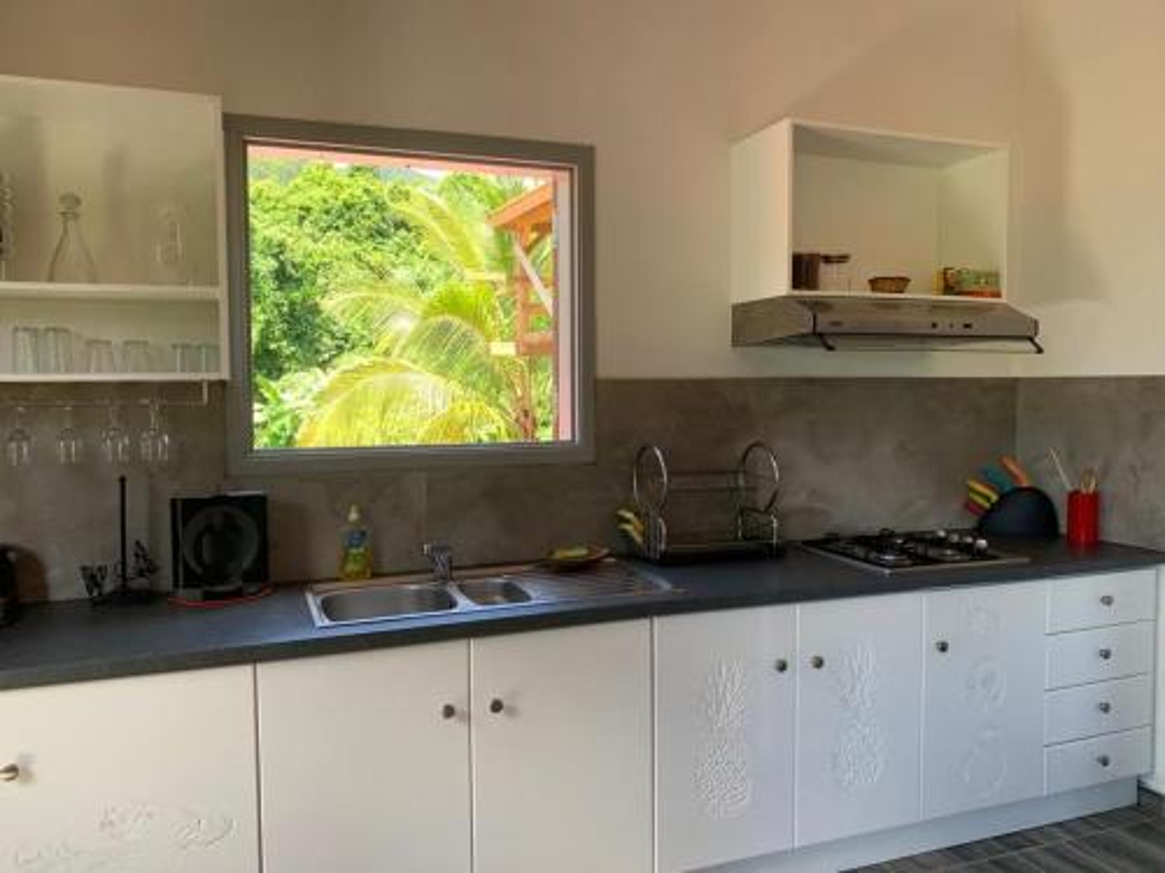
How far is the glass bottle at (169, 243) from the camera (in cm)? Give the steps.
Opposite edges: (167, 201), (169, 284)
Actual size: about 20.4 cm
Size in the image = sqrt((169 - 167)^2 + (284 - 201)^2) = 83 px
Focal length: about 910 px
Distance = focal length * actual size / size in the image = 910 * 20.4 / 83 = 223.7 cm
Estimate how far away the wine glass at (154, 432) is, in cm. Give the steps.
Opposite edges: (154, 400), (154, 463)
Actual size: about 16.2 cm
Size in the image = 463 - 400 = 63 px
Distance = focal length * actual size / size in the image = 910 * 16.2 / 63 = 234.0 cm
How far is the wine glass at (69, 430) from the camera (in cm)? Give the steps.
Opposite edges: (67, 404), (72, 464)
Actual size: about 15.0 cm
Size in the image = sqrt((72 - 67)^2 + (464 - 404)^2) = 60 px
Distance = focal length * actual size / size in the image = 910 * 15.0 / 60 = 227.5 cm
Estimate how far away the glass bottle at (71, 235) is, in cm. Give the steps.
Opposite edges: (71, 191), (71, 282)
Actual size: about 21.8 cm
Size in the image = 282 - 191 = 91 px
Distance = focal length * actual size / size in the image = 910 * 21.8 / 91 = 218.0 cm
